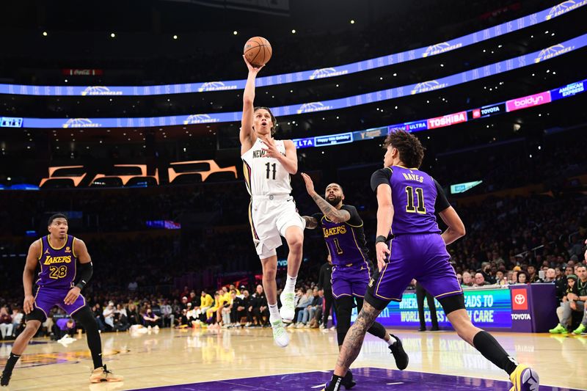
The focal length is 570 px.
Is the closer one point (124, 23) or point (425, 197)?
point (425, 197)

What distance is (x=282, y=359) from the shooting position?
9.48 metres

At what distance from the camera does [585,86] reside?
27.5 meters

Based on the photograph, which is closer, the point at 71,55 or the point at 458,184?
the point at 458,184

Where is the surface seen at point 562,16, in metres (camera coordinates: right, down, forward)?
(13.80, -9.19, 29.12)

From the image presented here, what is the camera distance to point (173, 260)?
120 feet

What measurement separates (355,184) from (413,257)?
33.7 metres

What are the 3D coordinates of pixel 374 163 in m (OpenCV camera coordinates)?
(5.56, -2.21, 38.94)

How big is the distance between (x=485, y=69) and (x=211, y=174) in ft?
63.3

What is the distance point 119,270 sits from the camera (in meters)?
35.1

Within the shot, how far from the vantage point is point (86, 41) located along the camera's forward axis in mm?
44125

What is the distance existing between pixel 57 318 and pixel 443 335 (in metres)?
15.6

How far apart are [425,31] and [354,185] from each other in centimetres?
1100

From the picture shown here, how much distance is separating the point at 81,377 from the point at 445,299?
5.86m

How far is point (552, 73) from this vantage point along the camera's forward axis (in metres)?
32.7

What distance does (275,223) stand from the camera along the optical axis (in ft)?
19.9

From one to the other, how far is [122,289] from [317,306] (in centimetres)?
1852

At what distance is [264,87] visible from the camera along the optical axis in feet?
133

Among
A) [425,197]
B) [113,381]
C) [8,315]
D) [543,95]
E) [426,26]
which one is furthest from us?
[426,26]

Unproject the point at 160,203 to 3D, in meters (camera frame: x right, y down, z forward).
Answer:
(-9.54, 0.58, 40.66)

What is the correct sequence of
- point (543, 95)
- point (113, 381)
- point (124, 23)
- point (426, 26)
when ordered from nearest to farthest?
point (113, 381) < point (543, 95) < point (426, 26) < point (124, 23)

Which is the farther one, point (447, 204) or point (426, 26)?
point (426, 26)

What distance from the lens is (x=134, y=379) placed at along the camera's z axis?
767 centimetres
